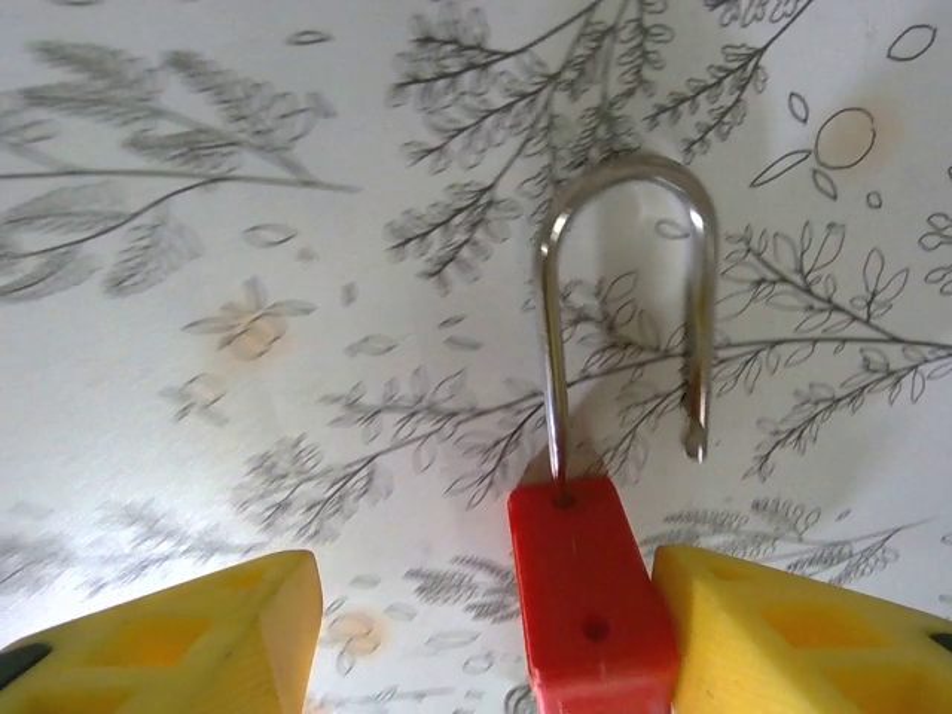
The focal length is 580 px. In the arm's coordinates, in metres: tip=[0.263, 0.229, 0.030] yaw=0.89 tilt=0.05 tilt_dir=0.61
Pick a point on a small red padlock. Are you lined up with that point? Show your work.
Small red padlock: at (597, 621)
Going straight down, the gripper lands at: (480, 494)
Offset right in the image ≈ 0.017 m
Offset up in the image ≈ -0.003 m
Image right, in the arm's axes = (cos(yaw), sin(yaw)) = (cos(0.89), sin(0.89)) = (0.629, 0.777)
Image up, in the arm's axes = (-sin(yaw), cos(yaw)) = (-0.777, 0.629)
Move = offset right × image right + offset up × image up = 0.017 × (0.629, 0.777) + (-0.003) × (-0.777, 0.629) = (0.013, 0.011) m
Goal = tip + move = (0.263, 0.229) + (0.013, 0.011) = (0.276, 0.240) m
Distance to move = √(0.013² + 0.011²) = 0.017 m
Lined up (within 0.02 m)? 0.017 < 0.02, so yes
